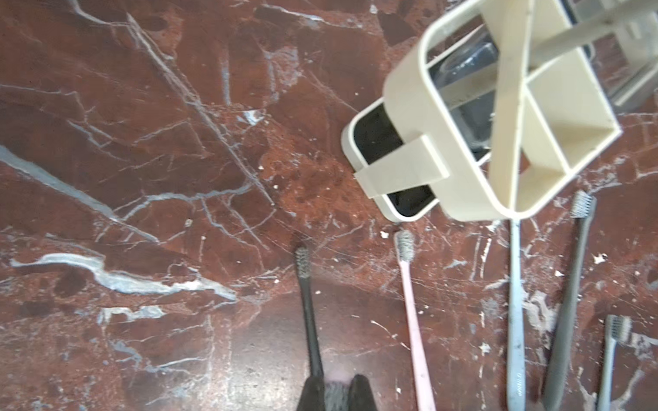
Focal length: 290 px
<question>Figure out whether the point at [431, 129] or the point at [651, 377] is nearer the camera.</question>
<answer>point at [431, 129]</answer>
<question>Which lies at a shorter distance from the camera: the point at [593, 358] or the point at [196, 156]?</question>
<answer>point at [196, 156]</answer>
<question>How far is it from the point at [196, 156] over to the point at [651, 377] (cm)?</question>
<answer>46.1</answer>
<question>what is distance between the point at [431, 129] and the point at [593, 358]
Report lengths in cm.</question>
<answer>29.9</answer>
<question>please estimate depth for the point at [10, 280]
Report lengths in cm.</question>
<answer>17.4</answer>
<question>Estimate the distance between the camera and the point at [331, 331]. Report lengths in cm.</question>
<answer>21.0</answer>
